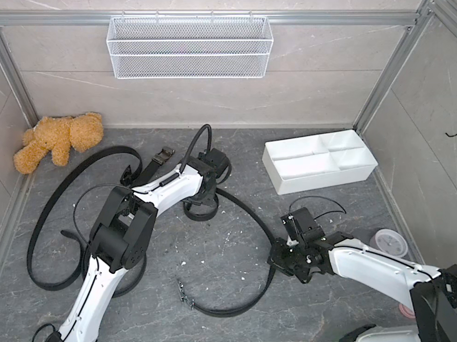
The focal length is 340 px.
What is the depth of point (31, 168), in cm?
110.8
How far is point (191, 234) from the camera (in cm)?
96.7
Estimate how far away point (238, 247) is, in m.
0.944
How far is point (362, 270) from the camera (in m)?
0.571
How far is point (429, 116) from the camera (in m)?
0.944
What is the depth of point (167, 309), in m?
0.837
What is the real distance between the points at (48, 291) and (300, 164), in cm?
81.7
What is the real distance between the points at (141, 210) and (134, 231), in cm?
3.9
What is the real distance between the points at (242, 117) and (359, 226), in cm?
53.0
